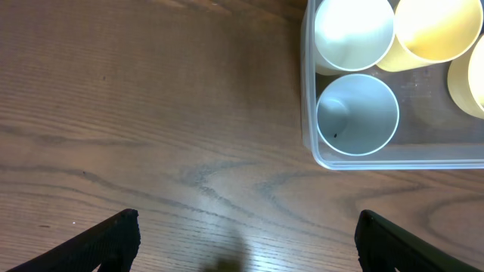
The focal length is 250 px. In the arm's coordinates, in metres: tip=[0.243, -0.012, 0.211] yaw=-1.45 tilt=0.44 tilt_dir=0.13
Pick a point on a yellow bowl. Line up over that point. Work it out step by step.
Yellow bowl: pixel (466, 70)
Going straight down, the gripper lands at: (243, 160)
Gap right in the image ≈ 0.241 m
Gap up in the image ≈ 0.106 m
Image right, in the arm's axes = (cos(yaw), sin(yaw)) = (cos(-1.45), sin(-1.45)) = (0.121, -0.993)
Image up, in the arm's axes = (-sin(yaw), cos(yaw)) = (0.993, 0.121)
Move = gap right * image right + gap up * image up = 0.241 * (0.121, -0.993) + 0.106 * (0.993, 0.121) = (0.134, -0.226) m
Goal = tip + move = (0.243, -0.012) + (0.134, -0.226) = (0.377, -0.238) m
Length of the move = sqrt(0.134^2 + (-0.226)^2) = 0.263 m
Lined up before moving (within 0.02 m)? 0.263 >= 0.02, so no
